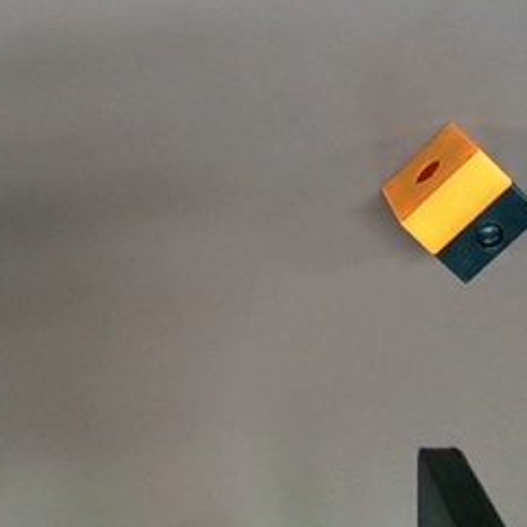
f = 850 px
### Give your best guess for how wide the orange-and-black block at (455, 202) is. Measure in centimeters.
It's about 9.0 cm across.

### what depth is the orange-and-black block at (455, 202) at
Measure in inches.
Looks like 22.0 in.

